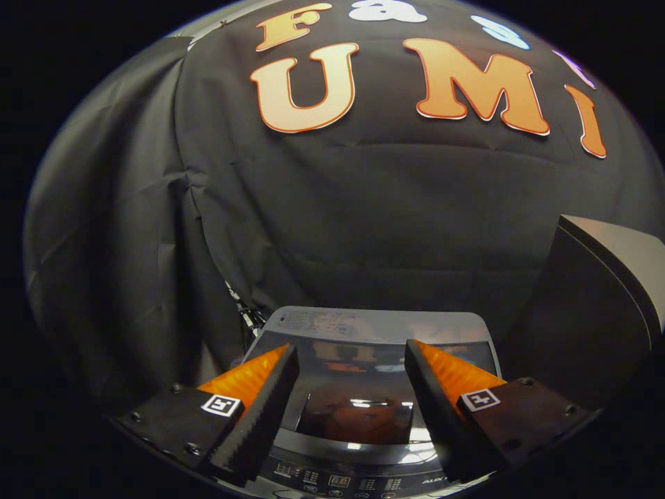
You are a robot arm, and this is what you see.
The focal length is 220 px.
(1) closest to cam between point 397,121 and point 192,199?
Solution: Point 397,121
(2) How far are point 371,119 and point 493,156 from each other?
Solution: 31.2 cm
(3) What is the depth value of point 313,242?
Solution: 68.6 cm
(4) Depth order question: does point 493,156 come after point 249,101 going away from the camera? Reply YES or NO.
Solution: NO
(5) Which of point 194,215 or point 371,119 is the shorter distance from the camera?
Solution: Point 371,119
